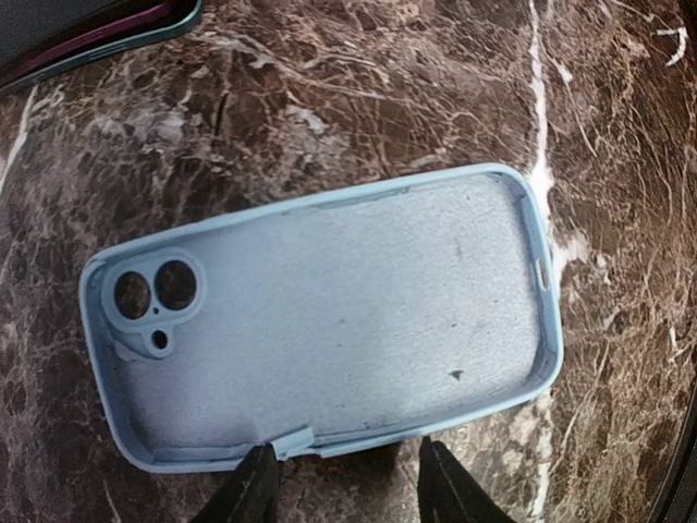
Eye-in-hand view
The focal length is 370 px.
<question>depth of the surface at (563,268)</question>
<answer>0.116 m</answer>
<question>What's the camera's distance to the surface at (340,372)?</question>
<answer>0.110 m</answer>
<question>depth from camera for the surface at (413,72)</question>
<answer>0.121 m</answer>
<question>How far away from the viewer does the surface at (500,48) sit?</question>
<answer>0.123 m</answer>
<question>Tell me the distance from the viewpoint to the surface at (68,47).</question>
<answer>0.108 m</answer>
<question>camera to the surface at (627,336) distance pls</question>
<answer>0.114 m</answer>
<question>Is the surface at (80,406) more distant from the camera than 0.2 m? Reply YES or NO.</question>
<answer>NO</answer>
